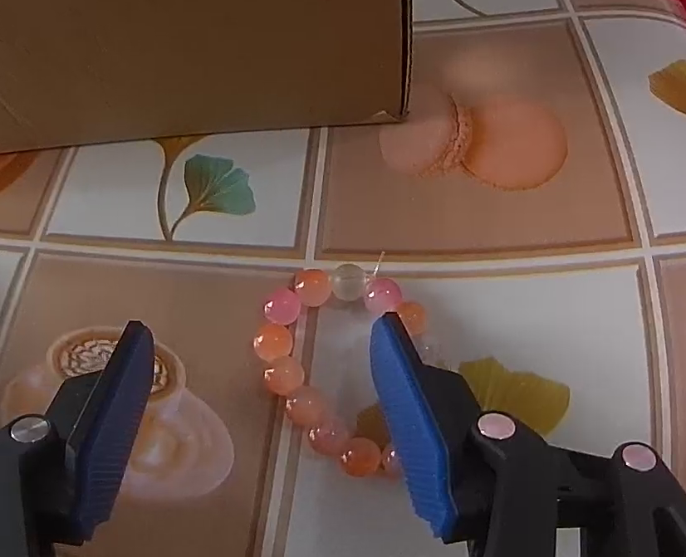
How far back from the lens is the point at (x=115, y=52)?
In this image, the depth of the point at (x=115, y=52) is roughly 5 inches.
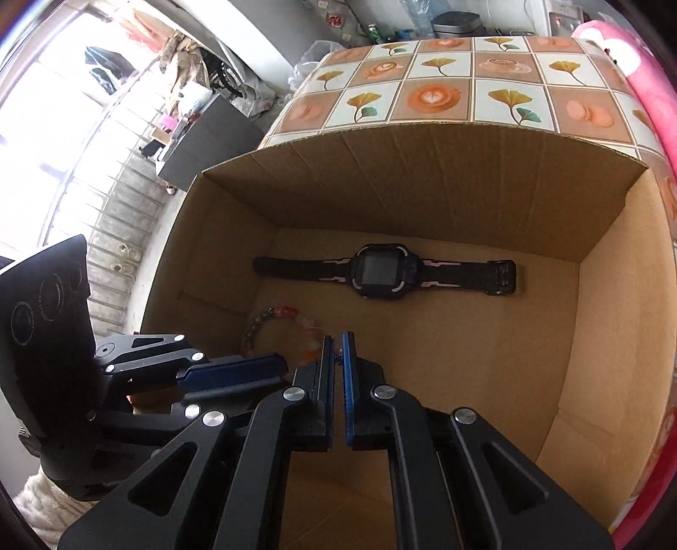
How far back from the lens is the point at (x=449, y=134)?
In this image, the depth of the point at (x=449, y=134) is roughly 4 inches.
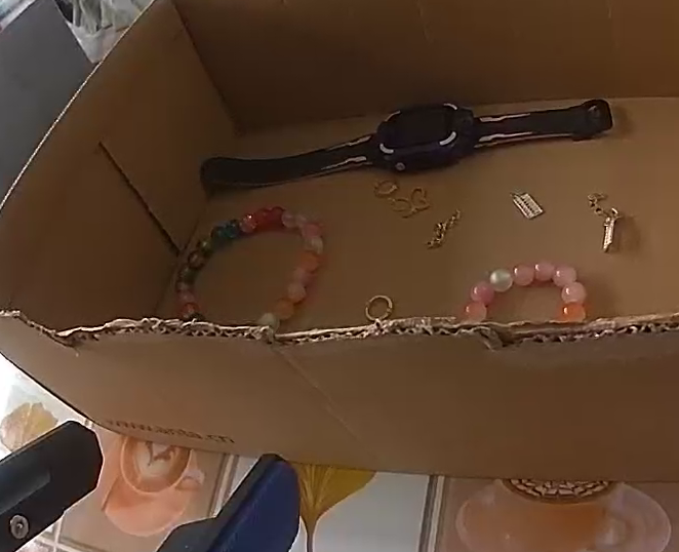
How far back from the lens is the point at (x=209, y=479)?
In this image, the depth of the point at (x=209, y=479) is roughly 10 inches.
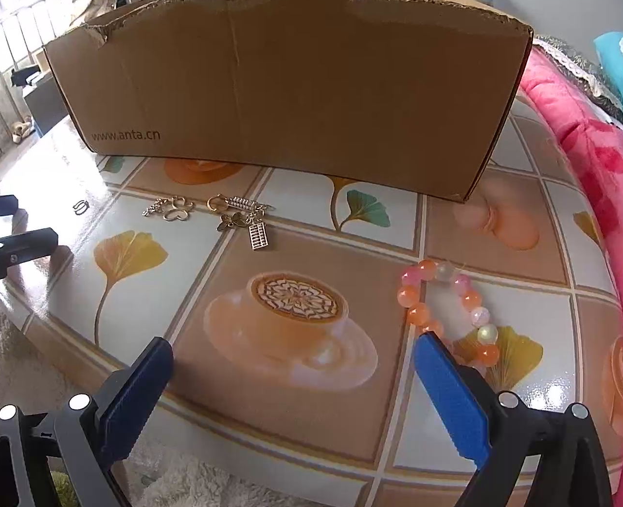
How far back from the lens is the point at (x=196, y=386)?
In this image, the depth of the point at (x=196, y=386) is roughly 4 inches.
